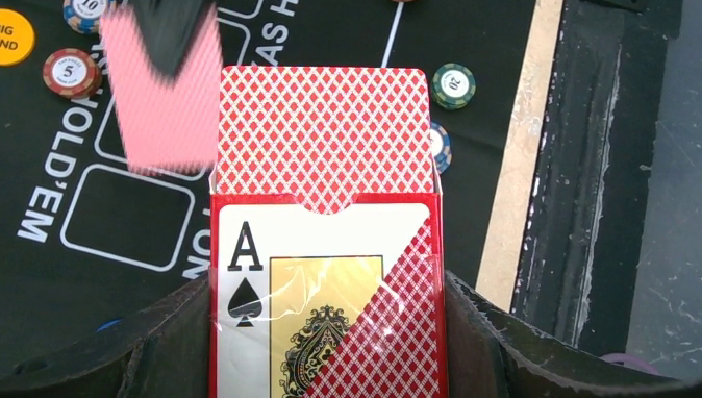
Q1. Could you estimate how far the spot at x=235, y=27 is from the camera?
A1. 40.7 cm.

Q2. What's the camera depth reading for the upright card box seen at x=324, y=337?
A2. 11.6 cm.

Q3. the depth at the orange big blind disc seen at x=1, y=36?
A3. 38.0 cm.

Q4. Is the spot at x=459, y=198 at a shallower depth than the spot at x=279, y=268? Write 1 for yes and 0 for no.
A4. 0

